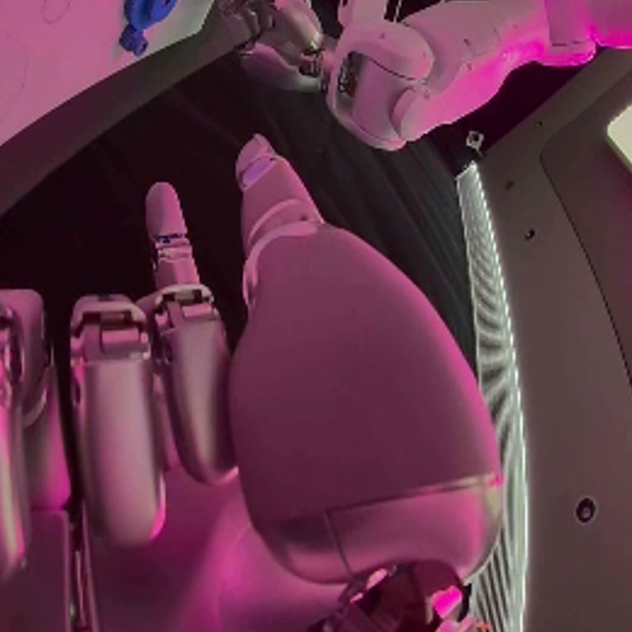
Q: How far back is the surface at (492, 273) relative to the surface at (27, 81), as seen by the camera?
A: 1.916 m
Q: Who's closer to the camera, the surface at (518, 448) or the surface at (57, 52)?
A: The surface at (57, 52)
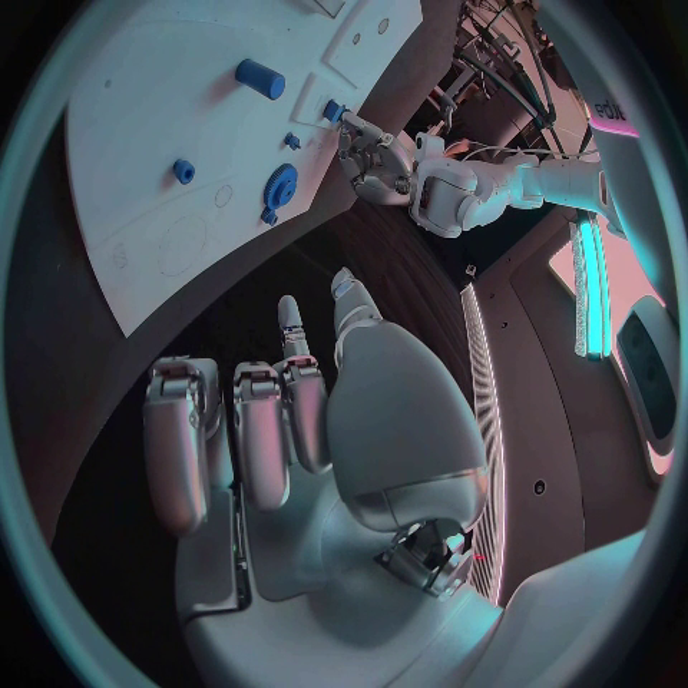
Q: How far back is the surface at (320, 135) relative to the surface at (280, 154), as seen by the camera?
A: 0.035 m
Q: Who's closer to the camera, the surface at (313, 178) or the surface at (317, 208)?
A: The surface at (313, 178)
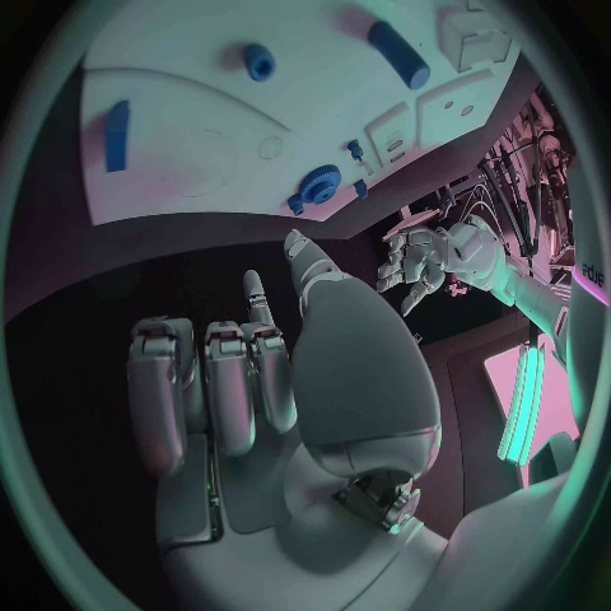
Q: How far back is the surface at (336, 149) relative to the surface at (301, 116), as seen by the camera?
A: 0.059 m
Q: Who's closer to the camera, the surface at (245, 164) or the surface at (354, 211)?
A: The surface at (245, 164)
